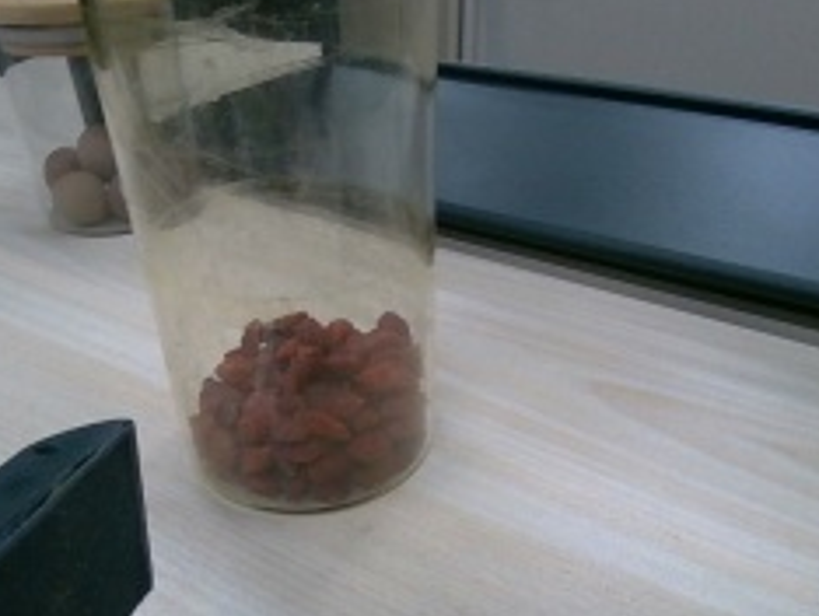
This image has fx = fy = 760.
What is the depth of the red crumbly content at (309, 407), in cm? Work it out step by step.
Actual span ≈ 5.3 cm
Edge pixels: (201, 407), (425, 407)
Span in pixels = 425 − 201 = 224 px
Depth = focal length × actual span / span in pixels = 760 × 5.3 / 224 = 18.0 cm
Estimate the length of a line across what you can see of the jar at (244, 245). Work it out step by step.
Actual span ≈ 6.0 cm
Edge pixels: (141, 245), (432, 245)
Span in pixels = 432 − 141 = 291 px
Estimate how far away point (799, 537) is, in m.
0.17
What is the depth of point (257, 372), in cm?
16.1
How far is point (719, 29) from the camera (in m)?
1.49
